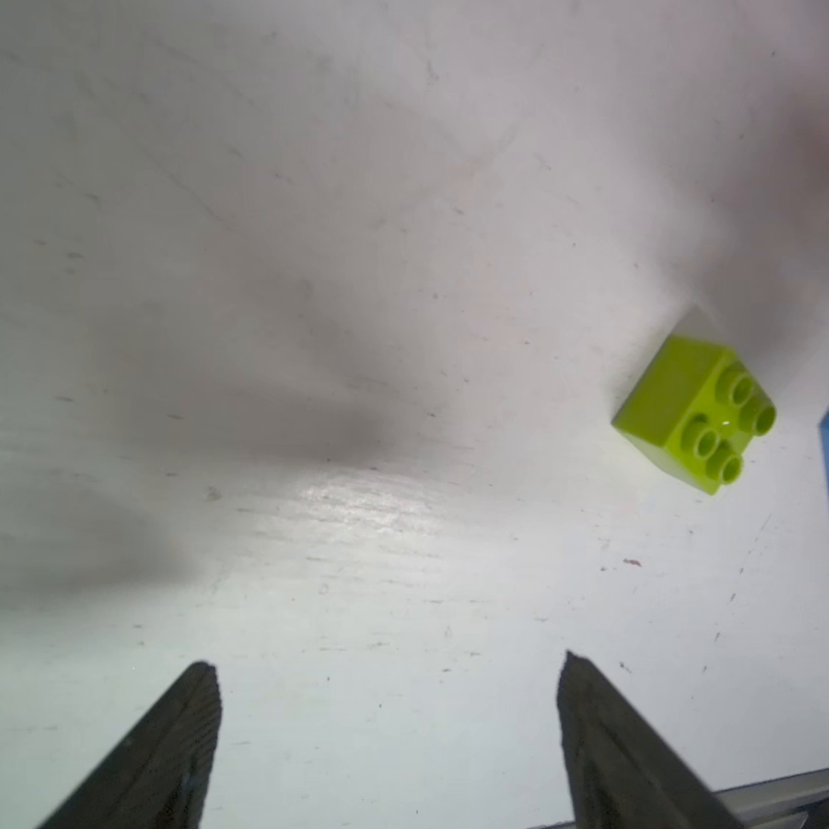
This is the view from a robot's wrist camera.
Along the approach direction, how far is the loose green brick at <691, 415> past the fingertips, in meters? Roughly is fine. 0.06 meters.
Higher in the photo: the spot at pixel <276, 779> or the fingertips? The fingertips.
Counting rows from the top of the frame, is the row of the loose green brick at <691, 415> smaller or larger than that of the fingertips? Smaller.
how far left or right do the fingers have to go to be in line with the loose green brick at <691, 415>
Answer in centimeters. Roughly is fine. 8 centimeters right.
